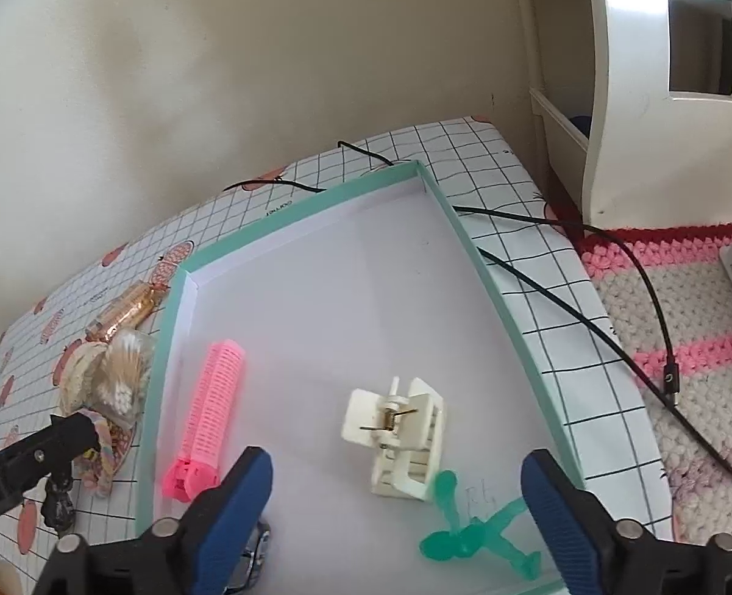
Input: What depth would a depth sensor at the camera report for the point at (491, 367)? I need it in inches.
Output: 7.2 inches
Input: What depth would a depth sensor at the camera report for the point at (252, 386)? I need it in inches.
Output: 9.0 inches
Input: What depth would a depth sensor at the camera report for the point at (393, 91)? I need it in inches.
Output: 17.0 inches
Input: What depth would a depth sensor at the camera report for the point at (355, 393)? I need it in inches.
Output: 5.8 inches
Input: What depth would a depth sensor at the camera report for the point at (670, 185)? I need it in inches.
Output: 7.1 inches
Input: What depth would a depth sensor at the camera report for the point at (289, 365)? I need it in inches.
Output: 9.0 inches
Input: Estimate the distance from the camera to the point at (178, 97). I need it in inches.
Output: 16.5 inches
